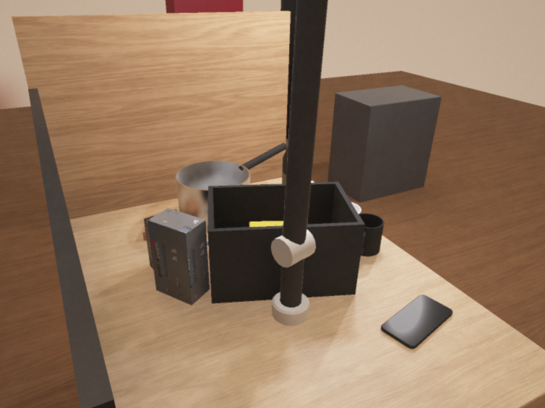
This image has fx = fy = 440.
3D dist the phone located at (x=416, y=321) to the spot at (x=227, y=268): 15 inches
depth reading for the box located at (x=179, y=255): 33 inches
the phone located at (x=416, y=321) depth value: 33 inches
